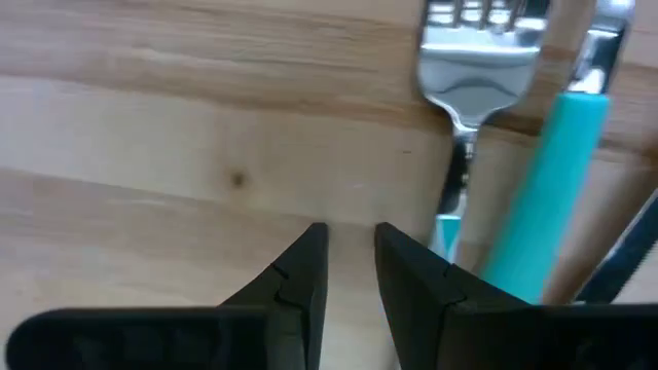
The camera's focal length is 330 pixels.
- Between point [32, 223] and the fork at [468, 62], how far is it, in millimetres?
- 148 mm
- How far does the fork at [468, 62] lie from the point of view of this shot, in millimetres?
- Somewhere near 81 mm.
- Guess how far point [327, 107] is from the lens. I need it in millimetres.
- I'd say 91 mm.
- Which has the lower depth value, point [32, 223] or point [435, 310]?
- Point [435, 310] is the nearer one.
- Tell me the distance from the viewpoint to point [419, 309]. I need it in millimetres.
- Point [419, 309] sits about 72 mm away.
- Is point [409, 54] nearer the camera than point [254, 273] is?
- yes
- camera to point [110, 145] distance pls
I need it in millimetres.
- 101 mm or so.
- Measure how far point [409, 54] and point [419, 309] are from each other. I need it in millimetres.
- 61 mm
